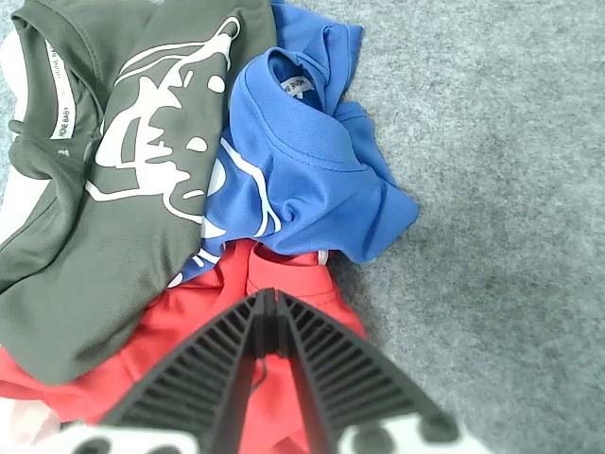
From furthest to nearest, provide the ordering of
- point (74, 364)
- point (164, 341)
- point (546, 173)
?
point (546, 173) → point (164, 341) → point (74, 364)

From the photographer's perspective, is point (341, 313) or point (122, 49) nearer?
point (341, 313)

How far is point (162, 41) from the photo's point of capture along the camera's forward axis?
0.867 ft

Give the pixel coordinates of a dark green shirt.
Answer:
(113, 169)

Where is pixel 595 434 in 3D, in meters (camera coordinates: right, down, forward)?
(0.141, 0.099, 0.203)

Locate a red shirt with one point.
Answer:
[189, 332]

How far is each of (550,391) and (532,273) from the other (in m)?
0.058

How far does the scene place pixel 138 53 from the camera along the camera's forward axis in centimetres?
26.4

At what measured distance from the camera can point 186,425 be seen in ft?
0.265

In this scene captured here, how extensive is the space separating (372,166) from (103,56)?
184mm

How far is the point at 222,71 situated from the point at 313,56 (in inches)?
2.50

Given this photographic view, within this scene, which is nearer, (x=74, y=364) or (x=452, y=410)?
(x=74, y=364)

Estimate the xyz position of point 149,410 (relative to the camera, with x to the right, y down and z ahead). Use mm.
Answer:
(-30, 36, 84)

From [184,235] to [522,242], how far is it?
17.7cm

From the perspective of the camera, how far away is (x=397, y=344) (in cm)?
23.1

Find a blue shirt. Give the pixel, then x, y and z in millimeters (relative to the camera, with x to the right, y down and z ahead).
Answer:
(302, 169), at (1, -27, 201)

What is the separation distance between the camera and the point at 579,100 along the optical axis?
244 millimetres

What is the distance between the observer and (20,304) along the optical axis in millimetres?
198

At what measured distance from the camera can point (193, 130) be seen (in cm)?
23.4

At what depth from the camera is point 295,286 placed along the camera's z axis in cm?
20.5
